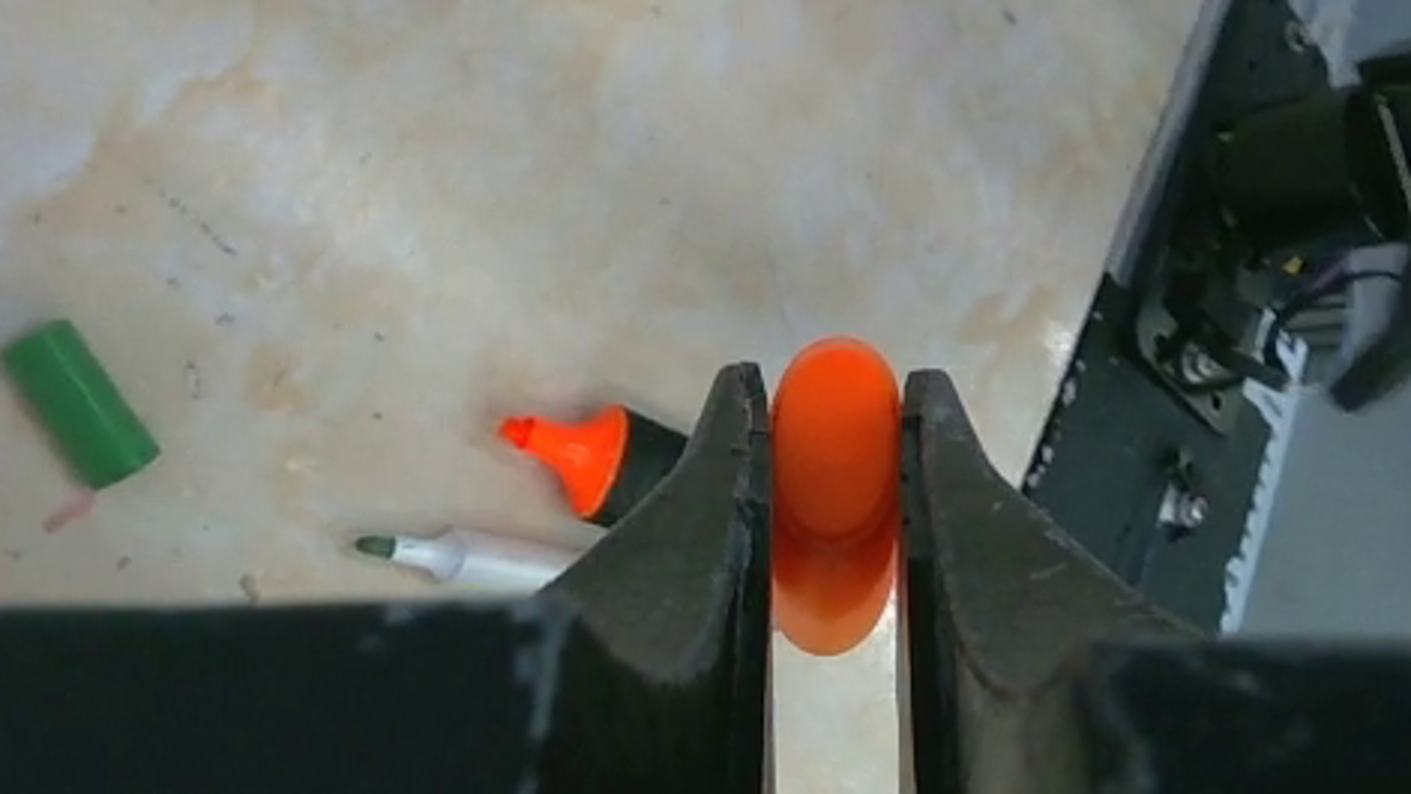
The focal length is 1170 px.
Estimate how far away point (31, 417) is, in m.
0.209
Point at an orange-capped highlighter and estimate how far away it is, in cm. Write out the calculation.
Position in the image: (837, 405)
Opposite edges: (835, 340), (835, 654)
Size in pixels = 654 - 340 = 314 px
Actual size ≈ 3.7 cm
Distance = focal length * actual size / size in pixels = 1170 * 3.7 / 314 = 13.8 cm
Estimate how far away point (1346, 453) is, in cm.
51.8
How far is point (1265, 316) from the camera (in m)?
0.468
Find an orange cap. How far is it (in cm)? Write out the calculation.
Position in the image: (582, 450)
Opposite edges: (551, 465), (613, 405)
Size in pixels = sqrt((613 - 551)^2 + (465 - 405)^2) = 86 px
Actual size ≈ 2.0 cm
Distance = focal length * actual size / size in pixels = 1170 * 2.0 / 86 = 27.2 cm
